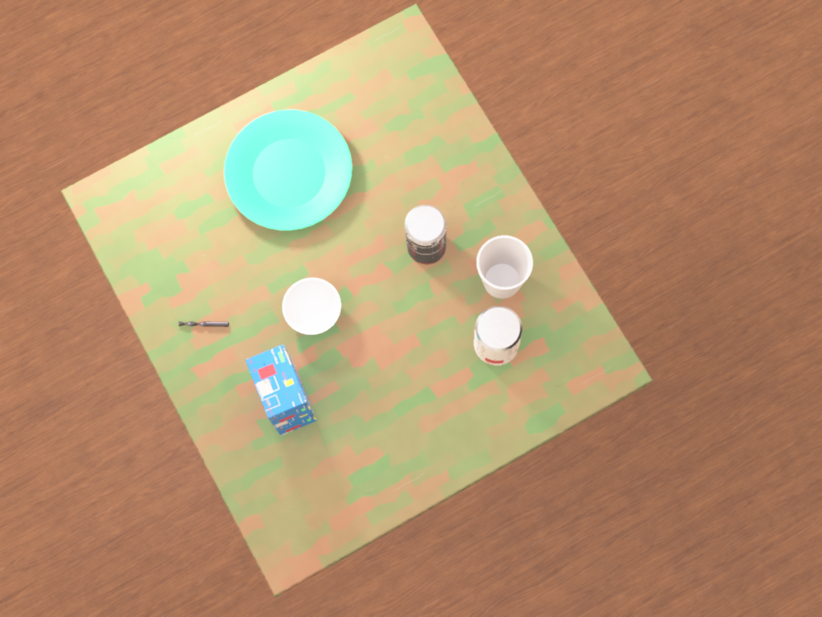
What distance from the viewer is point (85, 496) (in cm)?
312.1

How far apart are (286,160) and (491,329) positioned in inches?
19.14

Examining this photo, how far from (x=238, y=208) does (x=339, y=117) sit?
23.9 centimetres

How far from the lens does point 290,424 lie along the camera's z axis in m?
2.17

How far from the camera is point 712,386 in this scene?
3.15m

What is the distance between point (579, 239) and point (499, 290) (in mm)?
1102

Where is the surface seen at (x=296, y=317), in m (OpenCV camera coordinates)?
(-0.190, 0.015, 2.266)

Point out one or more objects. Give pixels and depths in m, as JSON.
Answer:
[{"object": "plate", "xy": [287, 169], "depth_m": 2.337}, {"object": "bowl", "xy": [311, 306], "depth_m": 2.274}]

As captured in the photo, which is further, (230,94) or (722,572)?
(230,94)

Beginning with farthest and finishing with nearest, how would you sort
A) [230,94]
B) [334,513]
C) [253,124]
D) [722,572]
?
[230,94], [722,572], [253,124], [334,513]

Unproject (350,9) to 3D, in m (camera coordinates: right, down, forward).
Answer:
(-0.152, -0.748, 3.419)

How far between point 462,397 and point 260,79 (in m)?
1.42

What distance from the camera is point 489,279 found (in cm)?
227.8

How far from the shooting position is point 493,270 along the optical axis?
228.1 cm

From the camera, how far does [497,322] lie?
2149 millimetres

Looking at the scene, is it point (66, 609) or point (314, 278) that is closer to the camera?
point (314, 278)

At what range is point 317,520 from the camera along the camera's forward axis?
7.172ft

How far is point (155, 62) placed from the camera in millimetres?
3395
